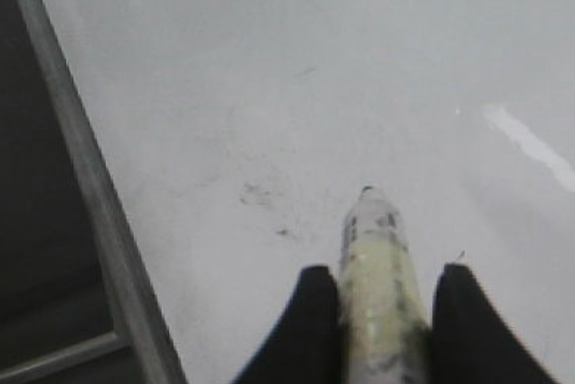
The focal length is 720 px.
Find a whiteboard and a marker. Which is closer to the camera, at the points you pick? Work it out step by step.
Whiteboard: pixel (503, 9), depth ≈ 26.3 cm
Marker: pixel (383, 333), depth ≈ 9.4 cm
Compare the depths: 9.4 < 26.3
Closer: marker
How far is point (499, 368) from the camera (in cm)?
8.2
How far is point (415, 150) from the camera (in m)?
0.272
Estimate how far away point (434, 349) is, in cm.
9.4
